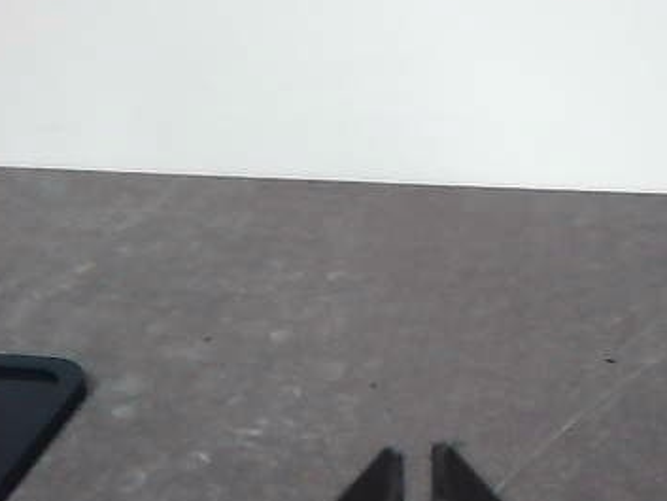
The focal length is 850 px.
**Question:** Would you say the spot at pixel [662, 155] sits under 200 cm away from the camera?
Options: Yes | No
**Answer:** Yes

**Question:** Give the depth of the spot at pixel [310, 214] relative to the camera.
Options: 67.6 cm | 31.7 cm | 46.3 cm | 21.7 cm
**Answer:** 67.6 cm

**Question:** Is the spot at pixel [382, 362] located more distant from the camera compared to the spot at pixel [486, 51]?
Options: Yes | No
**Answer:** No

